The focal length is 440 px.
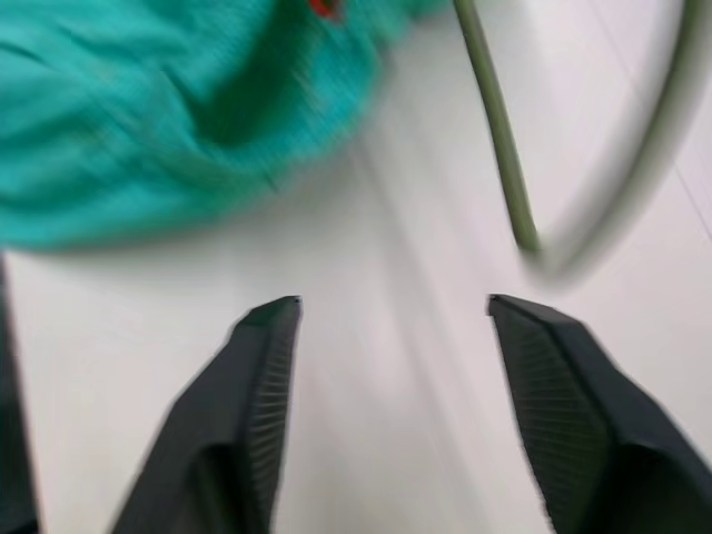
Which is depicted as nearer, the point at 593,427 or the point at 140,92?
the point at 593,427

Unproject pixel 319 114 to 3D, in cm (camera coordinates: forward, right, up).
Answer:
(17.5, -1.3, 6.1)

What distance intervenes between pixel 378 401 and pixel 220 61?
0.148m

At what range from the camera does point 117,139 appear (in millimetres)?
164

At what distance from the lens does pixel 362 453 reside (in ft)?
0.558

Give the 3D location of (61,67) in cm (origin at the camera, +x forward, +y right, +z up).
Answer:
(16.3, -10.9, 7.5)

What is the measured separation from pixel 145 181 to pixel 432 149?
0.446ft

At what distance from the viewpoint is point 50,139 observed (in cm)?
15.8

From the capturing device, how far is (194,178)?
0.563 feet

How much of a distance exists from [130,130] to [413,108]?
0.134 metres

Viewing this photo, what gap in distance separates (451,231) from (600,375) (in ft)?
0.511

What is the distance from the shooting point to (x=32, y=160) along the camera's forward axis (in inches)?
6.11

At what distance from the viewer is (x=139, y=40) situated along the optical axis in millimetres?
165

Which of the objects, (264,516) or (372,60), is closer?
(264,516)

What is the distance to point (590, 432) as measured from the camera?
62 mm

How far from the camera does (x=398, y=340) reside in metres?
0.196

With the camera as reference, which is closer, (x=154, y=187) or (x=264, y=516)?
(x=264, y=516)
